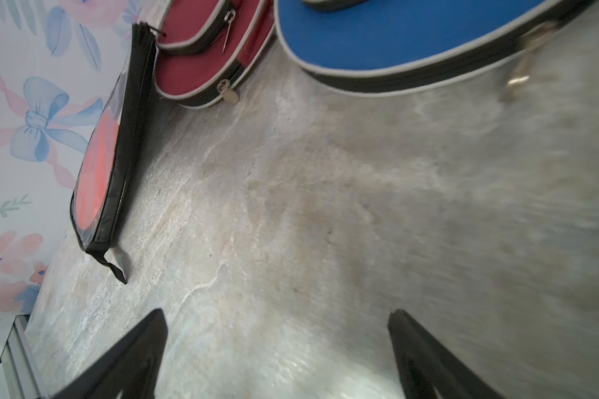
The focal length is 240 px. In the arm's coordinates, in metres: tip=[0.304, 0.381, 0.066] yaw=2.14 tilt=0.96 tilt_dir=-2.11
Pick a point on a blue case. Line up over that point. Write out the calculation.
Blue case: at (399, 38)
Spot straight below the gripper: (335, 311)
Gap right in the picture ≈ 0.059 m
Gap up in the picture ≈ 0.129 m
Picture right, in the arm's axes = (cos(yaw), sin(yaw)) = (cos(2.14), sin(2.14)) = (-0.539, 0.842)
Picture up, in the arm's axes = (-sin(yaw), cos(yaw)) = (-0.842, -0.539)
Move = gap right · picture right + gap up · picture up = 0.059 · (-0.539, 0.842) + 0.129 · (-0.842, -0.539) = (-0.140, -0.020) m
Target = tip + move = (0.304, 0.381) + (-0.140, -0.020) = (0.164, 0.361) m
Distance to move = √((-0.140)² + (-0.020)²) = 0.141 m
Lined up to begin with (within 0.02 m)? 0.141 ≥ 0.02, so no
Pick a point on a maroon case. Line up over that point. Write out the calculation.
Maroon case: at (199, 57)
Spot straight below the gripper: (335, 311)
Gap right in the picture ≈ -0.110 m
Gap up in the picture ≈ 0.210 m
Picture right, in the arm's axes = (cos(yaw), sin(yaw)) = (cos(2.14), sin(2.14)) = (-0.539, 0.842)
Picture up, in the arm's axes = (-sin(yaw), cos(yaw)) = (-0.842, -0.539)
Move = gap right · picture right + gap up · picture up = -0.110 · (-0.539, 0.842) + 0.210 · (-0.842, -0.539) = (-0.118, -0.206) m
Target = tip + move = (0.304, 0.381) + (-0.118, -0.206) = (0.186, 0.175) m
Distance to move = √((-0.118)² + (-0.206)²) = 0.237 m
Lined up to begin with (within 0.02 m)? 0.237 ≥ 0.02, so no
